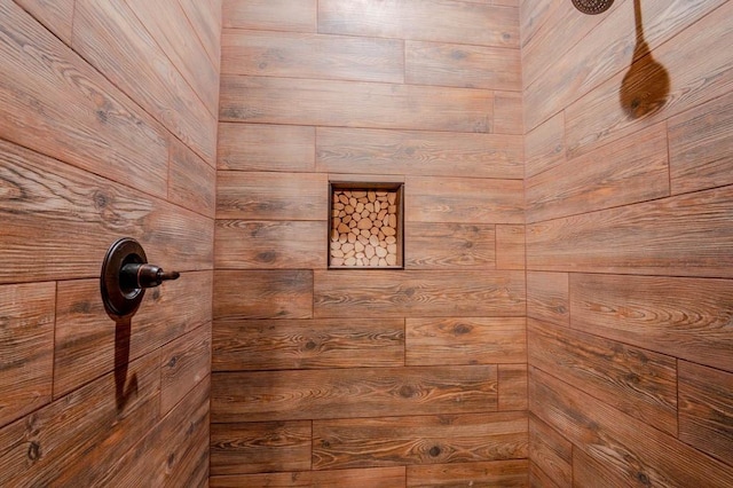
What depth does the camera see the wood grain tile plank at 353,393 at? [m] roughly 1.63 m
How long is the wood grain tile plank at 353,393? [m] roughly 1.05 m
Give me the width of the recessed wall niche at 365,225, please. [m] roughly 0.28 m
